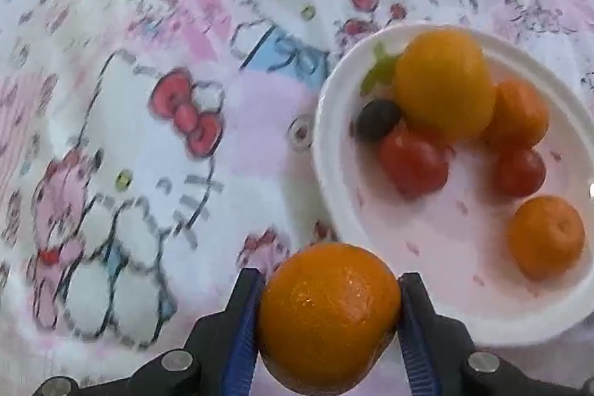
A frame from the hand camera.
The estimated width of the mandarin is 35 mm.
Between the mandarin and the white plate, the one that comes first in depth is the mandarin.
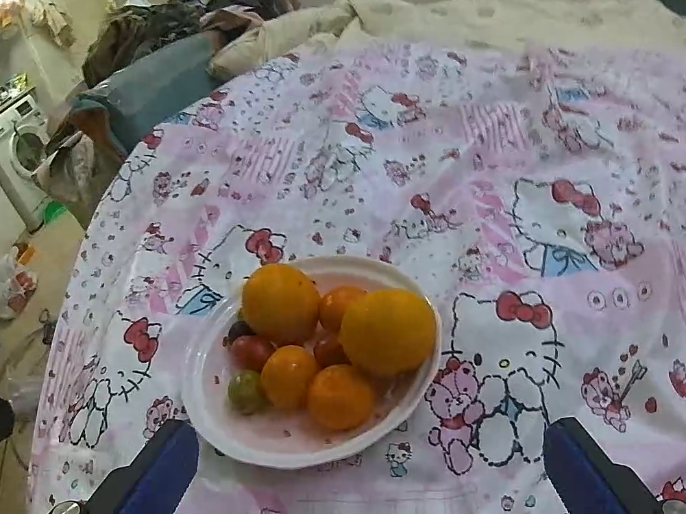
The estimated width of one of the oranges is 63 mm.
Between the oranges and the cream duvet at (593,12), the one that comes first in depth is the oranges.
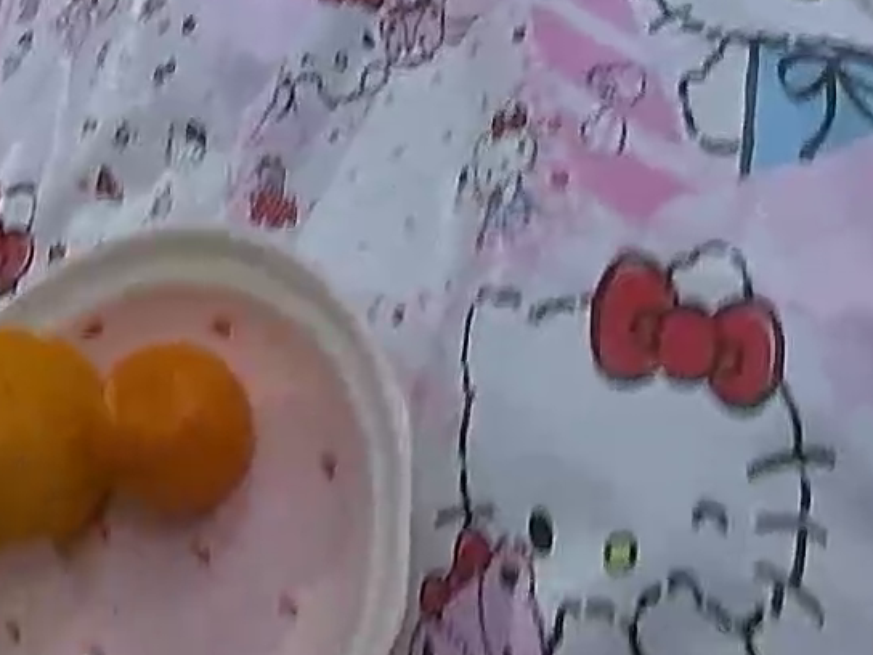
The estimated width of the tangerine is 39 mm.
Between the tangerine and the plate, the one that comes first in depth is the plate.
